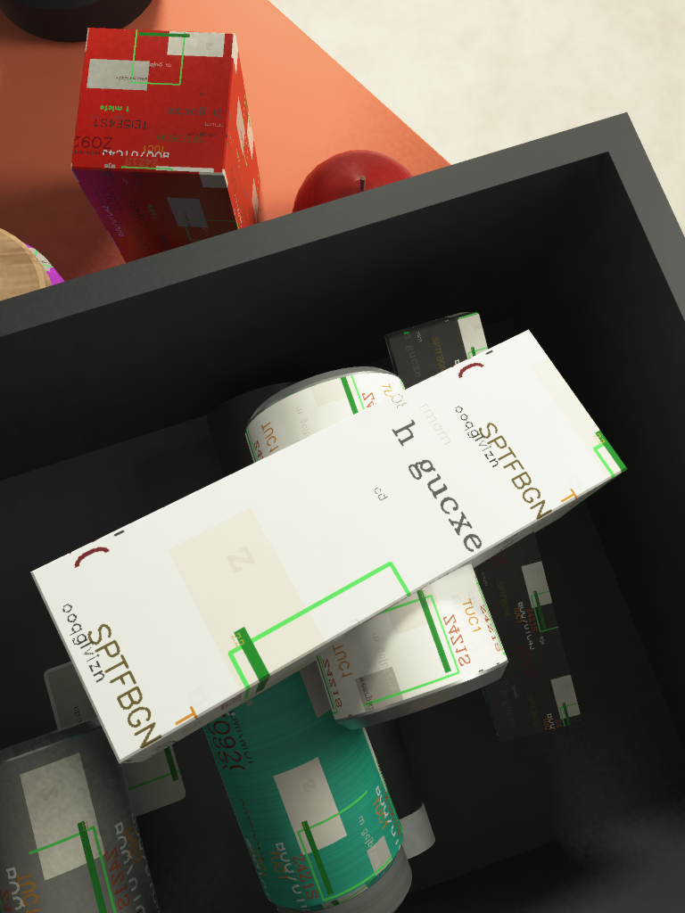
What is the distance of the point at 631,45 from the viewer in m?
1.200

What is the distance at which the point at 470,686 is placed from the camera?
25.7cm

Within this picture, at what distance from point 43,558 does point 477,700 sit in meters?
0.248

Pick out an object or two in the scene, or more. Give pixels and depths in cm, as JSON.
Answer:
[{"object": "box", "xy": [317, 542], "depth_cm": 25.7}]

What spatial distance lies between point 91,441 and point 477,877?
30.0cm

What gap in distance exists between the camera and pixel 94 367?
330 mm

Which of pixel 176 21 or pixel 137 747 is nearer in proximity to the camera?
pixel 137 747

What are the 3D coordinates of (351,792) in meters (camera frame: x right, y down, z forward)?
(0.004, 0.134, 0.311)

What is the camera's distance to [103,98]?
13.79 inches

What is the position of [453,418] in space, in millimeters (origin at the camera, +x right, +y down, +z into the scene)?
(40, -14, 280)

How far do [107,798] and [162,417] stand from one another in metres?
0.190

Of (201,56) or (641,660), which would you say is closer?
(201,56)

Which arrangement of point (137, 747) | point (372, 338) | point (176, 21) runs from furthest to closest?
1. point (176, 21)
2. point (372, 338)
3. point (137, 747)

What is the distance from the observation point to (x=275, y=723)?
303mm

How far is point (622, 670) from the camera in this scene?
41.8cm

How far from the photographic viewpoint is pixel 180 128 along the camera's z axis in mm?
347

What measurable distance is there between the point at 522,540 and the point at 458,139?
3.238 feet

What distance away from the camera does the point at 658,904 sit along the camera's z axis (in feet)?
0.983
